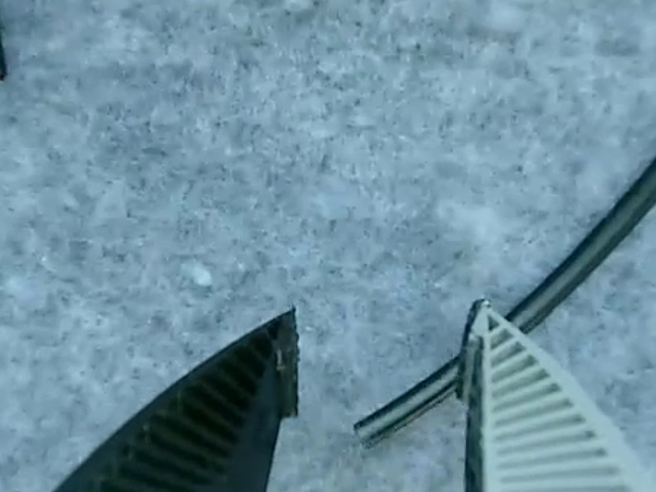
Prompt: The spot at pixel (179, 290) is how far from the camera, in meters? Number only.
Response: 0.131

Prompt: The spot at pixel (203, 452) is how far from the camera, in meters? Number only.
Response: 0.094

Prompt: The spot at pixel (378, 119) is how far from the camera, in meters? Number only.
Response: 0.121

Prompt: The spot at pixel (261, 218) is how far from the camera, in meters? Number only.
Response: 0.127

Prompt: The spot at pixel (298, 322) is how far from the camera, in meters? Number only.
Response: 0.130

